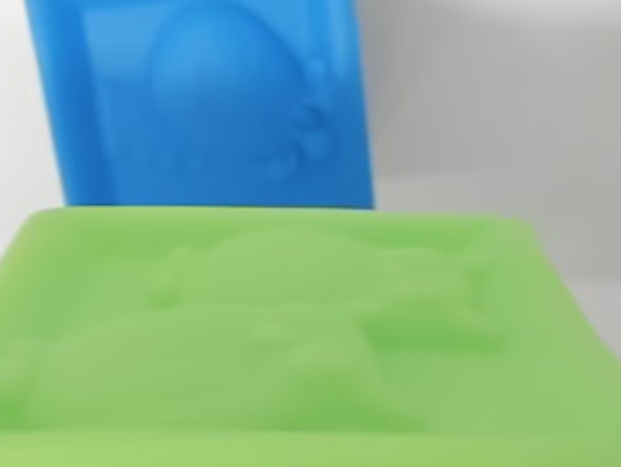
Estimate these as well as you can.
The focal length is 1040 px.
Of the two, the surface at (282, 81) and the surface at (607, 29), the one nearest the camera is the surface at (282, 81).
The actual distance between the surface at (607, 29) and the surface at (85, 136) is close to 4.6 in.
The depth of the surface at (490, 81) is 9.0 in.
